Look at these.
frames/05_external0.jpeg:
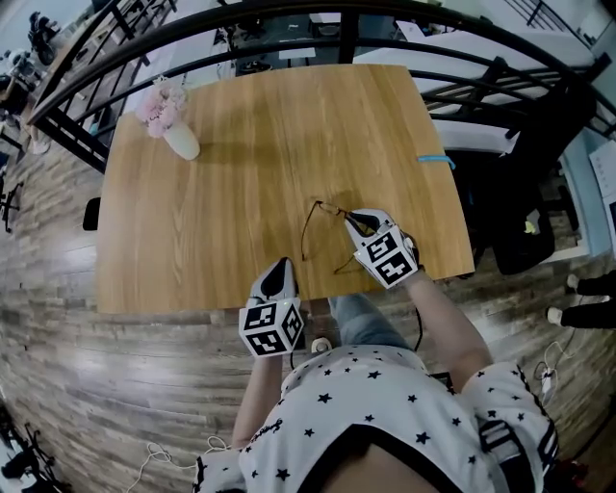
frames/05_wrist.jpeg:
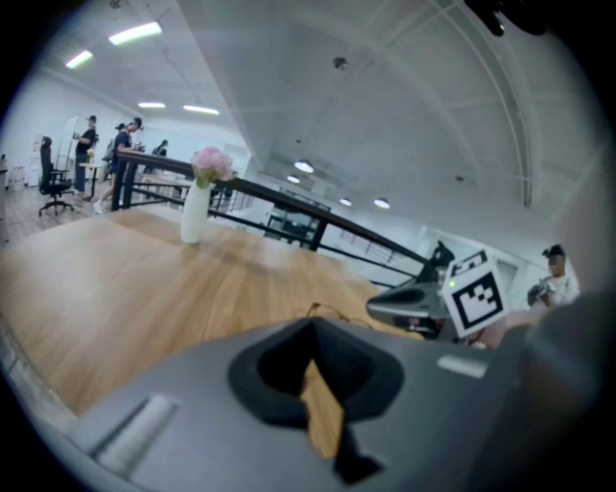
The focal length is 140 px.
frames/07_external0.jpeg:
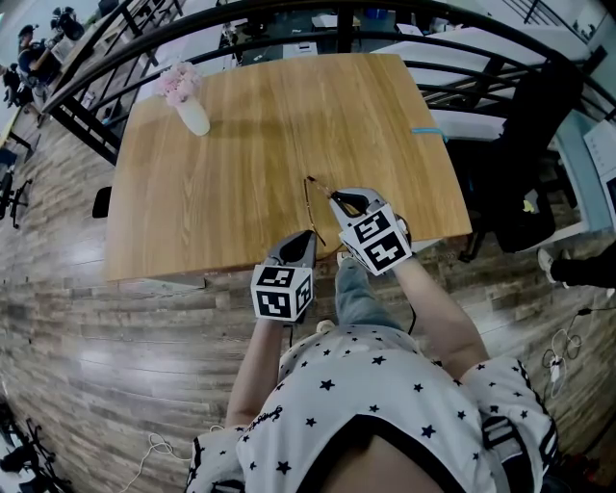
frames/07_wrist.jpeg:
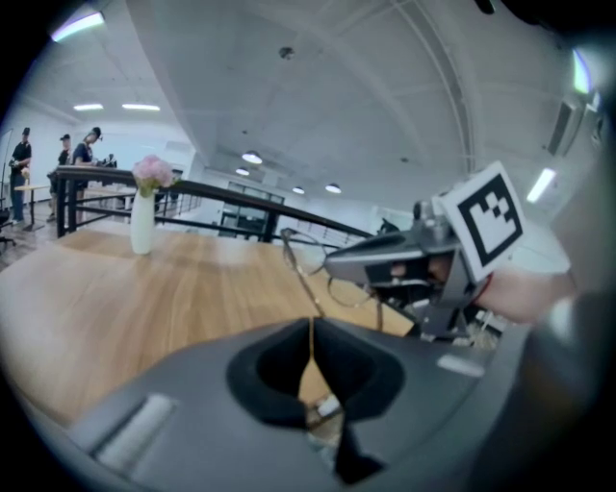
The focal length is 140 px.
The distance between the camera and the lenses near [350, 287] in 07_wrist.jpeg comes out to 57 centimeters.
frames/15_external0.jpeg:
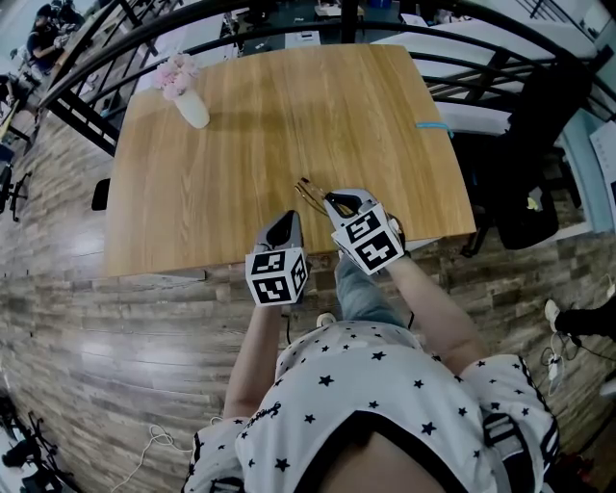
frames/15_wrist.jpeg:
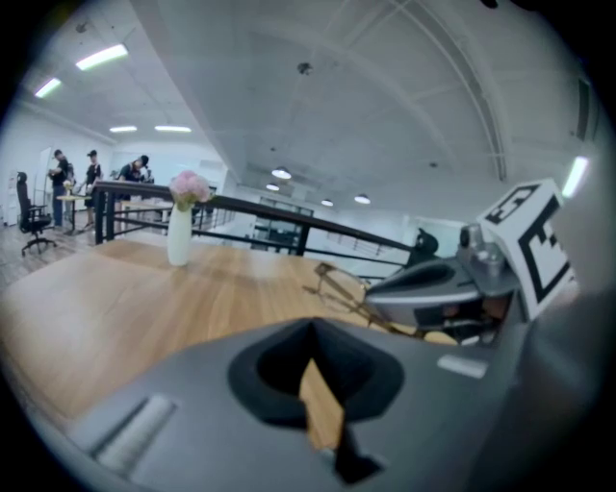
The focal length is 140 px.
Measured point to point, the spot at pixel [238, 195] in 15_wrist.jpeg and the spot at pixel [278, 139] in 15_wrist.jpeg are 339 centimeters apart.
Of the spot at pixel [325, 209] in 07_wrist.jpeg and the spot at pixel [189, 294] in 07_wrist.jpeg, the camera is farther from the spot at pixel [325, 209] in 07_wrist.jpeg.
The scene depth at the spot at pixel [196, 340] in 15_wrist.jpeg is 18 centimeters.
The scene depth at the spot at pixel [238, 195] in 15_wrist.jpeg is 595 centimeters.
